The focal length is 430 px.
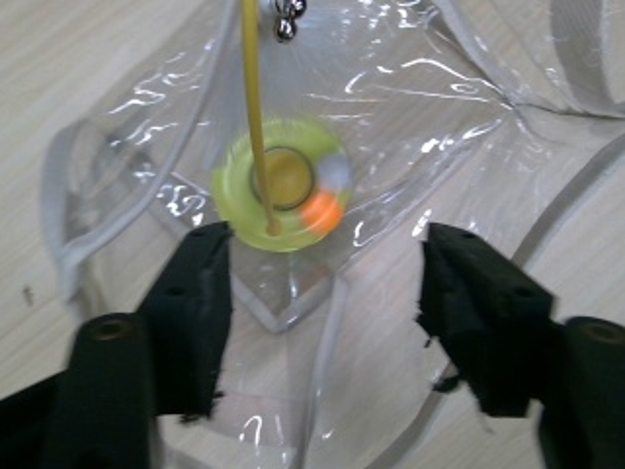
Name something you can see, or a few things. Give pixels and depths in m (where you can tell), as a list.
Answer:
- bag (481,118): 0.315 m
- thin yellow cord (254,96)
- toy (284,184): 0.254 m

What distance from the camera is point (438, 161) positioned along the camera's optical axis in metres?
0.314

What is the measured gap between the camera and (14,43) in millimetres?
287

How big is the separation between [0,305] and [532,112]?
0.412m

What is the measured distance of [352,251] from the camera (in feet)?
1.016

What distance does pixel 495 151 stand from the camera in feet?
1.040

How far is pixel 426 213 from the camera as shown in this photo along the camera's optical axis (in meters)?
0.315

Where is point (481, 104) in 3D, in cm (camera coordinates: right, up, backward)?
(12.3, 9.5, -31.5)

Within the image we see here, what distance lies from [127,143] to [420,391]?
0.279 metres

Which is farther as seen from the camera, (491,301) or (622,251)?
(622,251)

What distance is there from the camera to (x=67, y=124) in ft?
0.958

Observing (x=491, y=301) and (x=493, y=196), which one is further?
(x=493, y=196)

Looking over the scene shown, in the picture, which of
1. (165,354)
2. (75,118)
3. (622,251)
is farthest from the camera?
(622,251)

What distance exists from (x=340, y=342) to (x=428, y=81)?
0.660 feet

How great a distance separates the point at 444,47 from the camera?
31.1 cm

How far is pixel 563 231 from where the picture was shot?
0.323m

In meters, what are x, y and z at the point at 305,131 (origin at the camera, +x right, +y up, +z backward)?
(-0.004, 0.062, -0.256)

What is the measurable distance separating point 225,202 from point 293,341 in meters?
0.119
